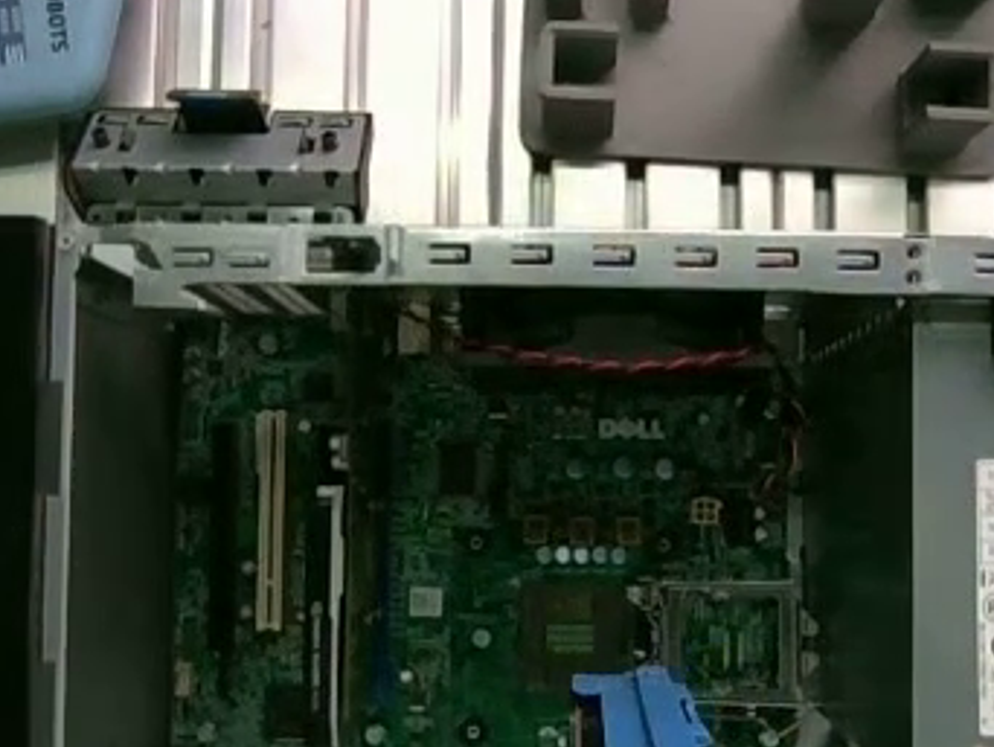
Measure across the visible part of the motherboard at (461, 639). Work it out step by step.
Actual span ≈ 24.3 cm
Endpoints: (180, 632), (801, 648)
Apparent span = √((801 − 180)² + (648 − 632)²) = 621 px
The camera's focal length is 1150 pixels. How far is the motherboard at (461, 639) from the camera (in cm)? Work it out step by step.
Distance = focal length × actual span ÷ apparent span = 1150 × 24.3 ÷ 621 = 45.0 cm
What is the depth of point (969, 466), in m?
0.324
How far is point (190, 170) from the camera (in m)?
0.344
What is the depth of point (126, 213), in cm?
35.2
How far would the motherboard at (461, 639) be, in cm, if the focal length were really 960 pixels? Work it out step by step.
Distance = focal length × actual span ÷ apparent span = 960 × 24.3 ÷ 621 = 37.6 cm
